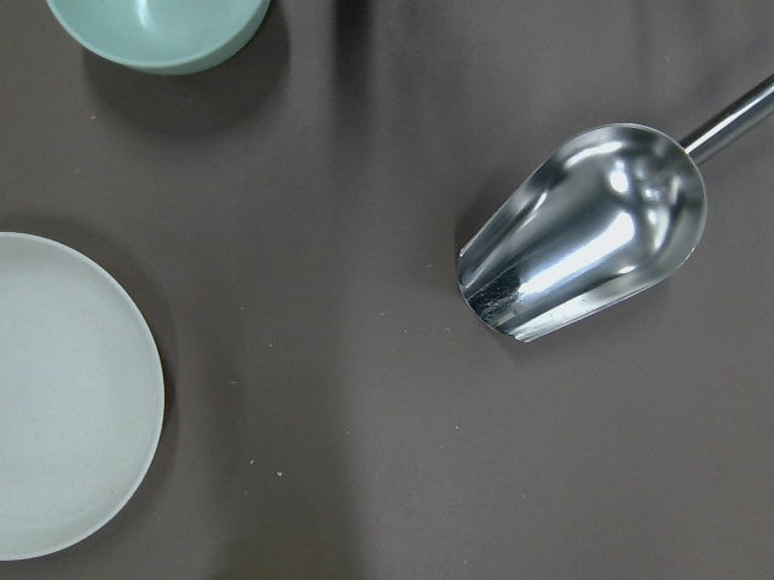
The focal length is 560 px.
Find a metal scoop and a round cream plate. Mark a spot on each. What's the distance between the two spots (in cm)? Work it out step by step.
Metal scoop: pixel (581, 231), depth ~ 33.4 cm
Round cream plate: pixel (59, 399), depth ~ 36.1 cm
Gap in the image plane ~ 34.4 cm
Depth gap = 36.1 - 33.4 = 2.7 cm
Straight-line distance = sqrt(gap in the image plane**2 + depth gap**2) = sqrt(34.4**2 + 2.7**2) = 34.5 cm
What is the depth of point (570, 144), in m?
0.324
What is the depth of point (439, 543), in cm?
35.8
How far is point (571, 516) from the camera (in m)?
0.357
